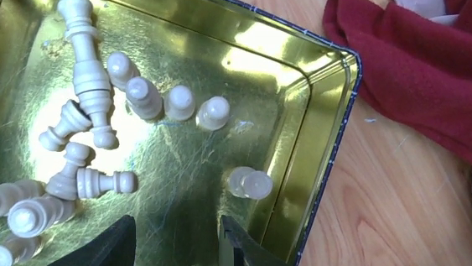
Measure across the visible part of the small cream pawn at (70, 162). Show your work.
Physical span ≈ 2.8 cm
Edges: (60, 197), (76, 142)
Span in pixels = sqrt((76 - 60)^2 + (197 - 142)^2) = 57 px
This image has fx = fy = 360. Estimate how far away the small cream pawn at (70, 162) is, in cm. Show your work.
Depth = focal length * physical span / span in pixels = 360 * 2.8 / 57 = 17.7 cm
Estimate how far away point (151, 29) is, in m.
0.190
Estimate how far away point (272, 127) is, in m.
0.198
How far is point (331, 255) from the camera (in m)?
0.206
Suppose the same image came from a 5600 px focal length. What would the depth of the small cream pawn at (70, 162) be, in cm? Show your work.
Depth = focal length * physical span / span in pixels = 5600 * 2.8 / 57 = 275.1 cm
